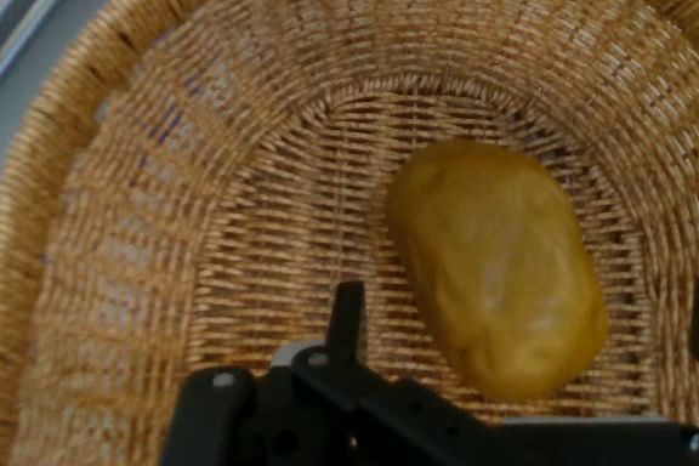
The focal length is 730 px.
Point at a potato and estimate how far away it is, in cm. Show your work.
Pixel: (498, 266)
Edge pixels: (450, 141), (550, 397)
Size in the image = √((550 - 450)² + (397 - 141)²) = 275 px
True size ≈ 9.2 cm
Depth = focal length × true size / size in the image = 730 × 9.2 / 275 = 24.4 cm
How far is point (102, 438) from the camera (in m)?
0.246
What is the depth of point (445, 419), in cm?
10.5
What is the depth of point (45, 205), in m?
0.234
